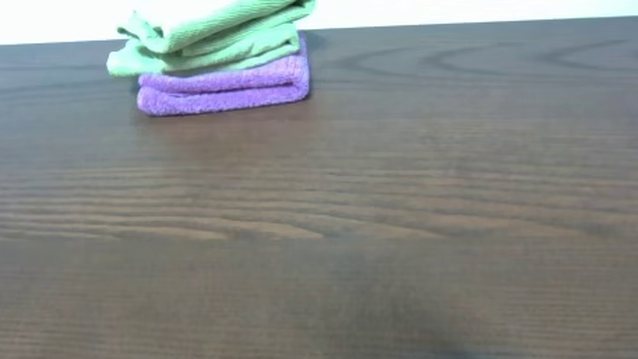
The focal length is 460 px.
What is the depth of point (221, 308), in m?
0.25
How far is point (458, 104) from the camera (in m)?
0.39
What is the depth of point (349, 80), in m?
0.44
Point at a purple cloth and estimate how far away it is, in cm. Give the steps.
Location: (271, 84)
Opposite edges: (140, 108), (307, 66)
Span in pixels = √((307 - 140)² + (108 - 66)²) = 172 px
Physical span ≈ 15.3 cm
Depth = focal length × physical span / span in pixels = 460 × 15.3 / 172 = 40.9 cm
